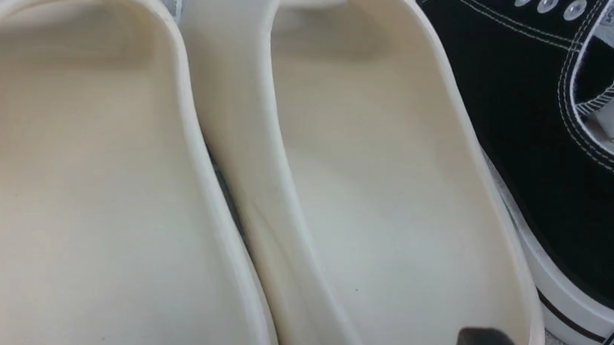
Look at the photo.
The spot at (97, 172) — depth?
[A] 25.5 cm [B] 14.0 cm [C] 7.7 cm [D] 46.3 cm
A
Distance from camera: which is greater, the spot at (104, 129) or the spot at (2, 254)?
[A] the spot at (104, 129) [B] the spot at (2, 254)
A
Estimate the camera's range to the spot at (120, 161).
[A] 39.8 cm [B] 16.6 cm [C] 10.8 cm [D] 25.7 cm
D
Which object, the spot at (1, 267) or the spot at (293, 160), has more distance to the camera?
[A] the spot at (293, 160) [B] the spot at (1, 267)
A
Camera-to-spot at (108, 42) range?
[A] 12.6 cm [B] 26.4 cm [C] 116.4 cm [D] 55.5 cm
B
